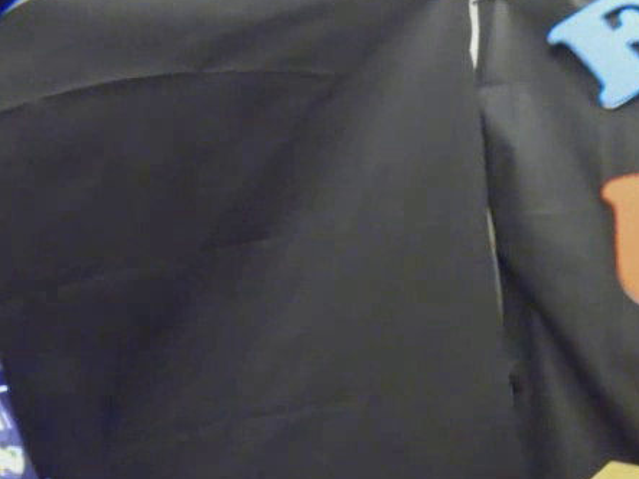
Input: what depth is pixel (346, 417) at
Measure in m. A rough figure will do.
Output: 0.92 metres.
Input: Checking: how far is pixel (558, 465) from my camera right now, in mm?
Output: About 895 millimetres from the camera.
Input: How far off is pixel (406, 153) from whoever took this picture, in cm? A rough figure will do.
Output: About 105 centimetres.
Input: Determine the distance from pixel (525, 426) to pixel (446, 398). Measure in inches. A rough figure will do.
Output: Around 10 inches, point to point.
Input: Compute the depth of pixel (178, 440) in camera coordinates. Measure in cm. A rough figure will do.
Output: It's about 87 centimetres away.
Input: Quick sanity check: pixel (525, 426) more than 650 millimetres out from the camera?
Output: yes
